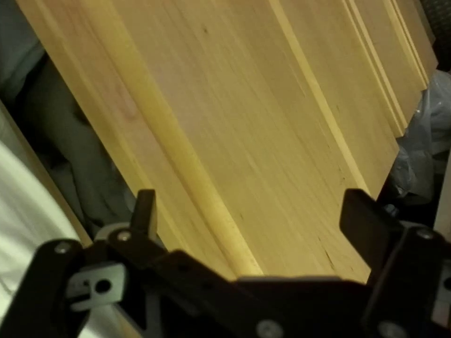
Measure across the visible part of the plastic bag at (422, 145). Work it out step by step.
Real size ~ 35.8 cm
Edges: (409, 204), (440, 71)
Apparent size = sqrt((440 - 409)**2 + (204 - 71)**2) = 137 px
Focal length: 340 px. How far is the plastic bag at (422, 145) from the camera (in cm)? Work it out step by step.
Depth = focal length * real size / apparent size = 340 * 35.8 / 137 = 88.8 cm
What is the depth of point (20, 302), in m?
0.084
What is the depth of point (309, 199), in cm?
28.4
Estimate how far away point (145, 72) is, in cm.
20.2
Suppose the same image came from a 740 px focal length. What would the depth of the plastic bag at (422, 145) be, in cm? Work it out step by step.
Depth = focal length * real size / apparent size = 740 * 35.8 / 137 = 193.4 cm
